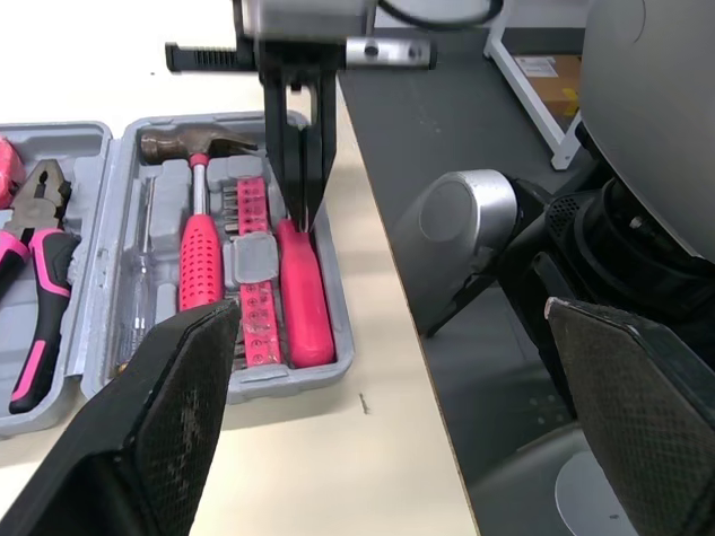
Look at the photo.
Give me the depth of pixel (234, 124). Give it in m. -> 0.297 meters
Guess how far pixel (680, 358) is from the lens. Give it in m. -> 0.067 meters
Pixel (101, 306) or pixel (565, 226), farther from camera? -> pixel (565, 226)
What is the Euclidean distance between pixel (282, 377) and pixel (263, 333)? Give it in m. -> 0.026 meters
